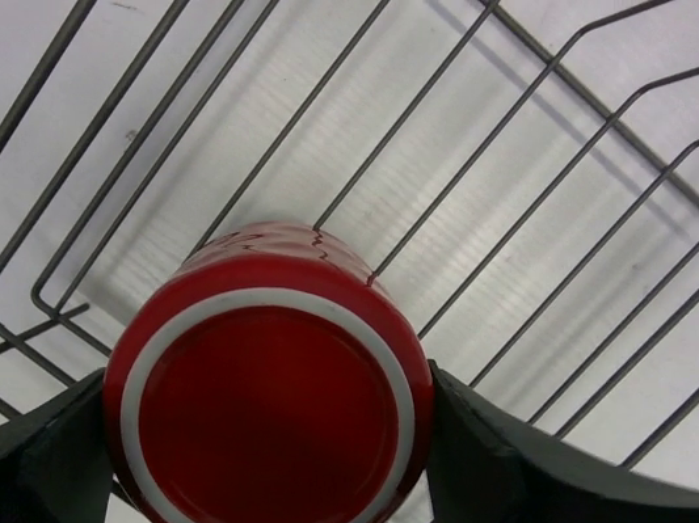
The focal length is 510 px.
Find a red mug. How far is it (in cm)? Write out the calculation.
Location: (265, 420)
Opposite edges: (134, 503), (397, 310)
Size in pixels = √((397 − 134)² + (503 − 310)²) = 326 px
Actual size ≈ 7.7 cm
Depth = focal length × actual size / size in pixels = 510 × 7.7 / 326 = 12.0 cm
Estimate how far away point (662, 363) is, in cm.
22.9
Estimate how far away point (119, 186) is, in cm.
21.3
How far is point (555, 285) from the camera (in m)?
0.221
